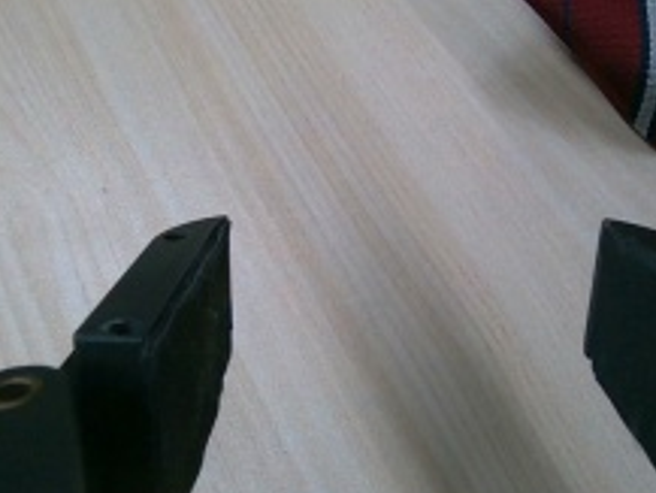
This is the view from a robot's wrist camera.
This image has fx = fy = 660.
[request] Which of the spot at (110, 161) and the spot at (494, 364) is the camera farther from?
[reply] The spot at (110, 161)
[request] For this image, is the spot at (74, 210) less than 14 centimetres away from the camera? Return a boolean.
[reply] False
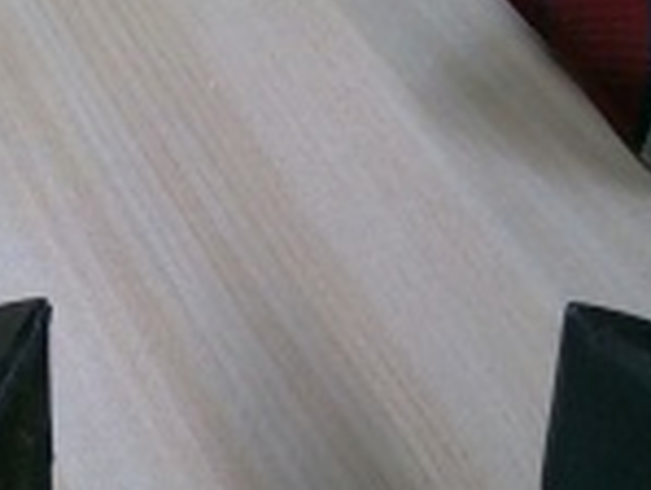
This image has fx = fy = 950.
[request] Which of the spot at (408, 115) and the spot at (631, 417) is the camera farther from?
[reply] The spot at (408, 115)
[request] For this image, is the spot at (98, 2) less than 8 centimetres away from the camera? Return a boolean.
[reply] False
